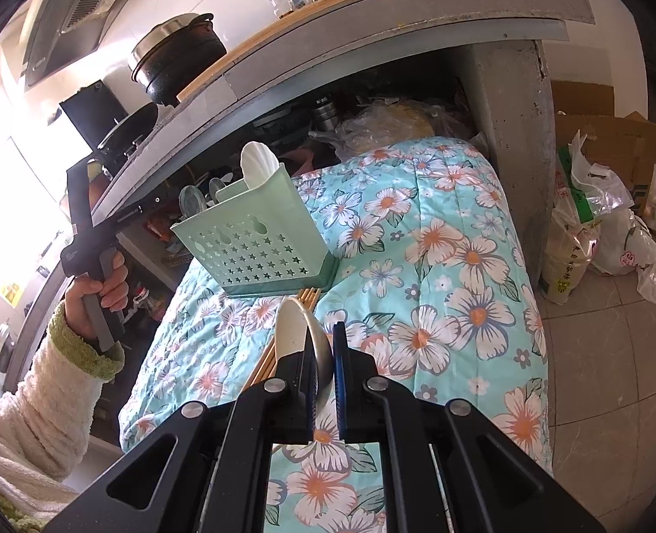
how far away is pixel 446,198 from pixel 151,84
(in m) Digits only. 0.782
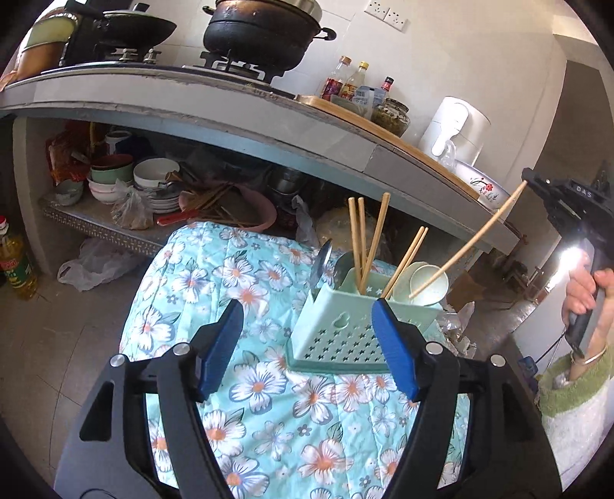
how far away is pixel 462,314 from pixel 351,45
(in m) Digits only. 1.637
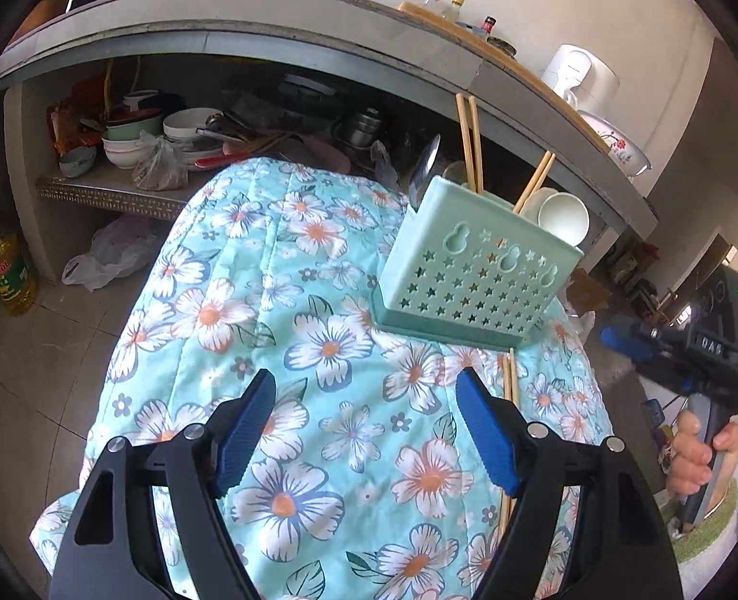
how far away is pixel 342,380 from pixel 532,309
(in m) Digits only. 0.210
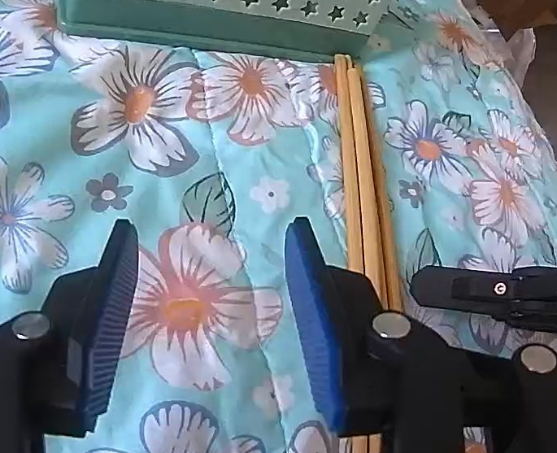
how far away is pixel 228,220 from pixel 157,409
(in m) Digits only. 0.085
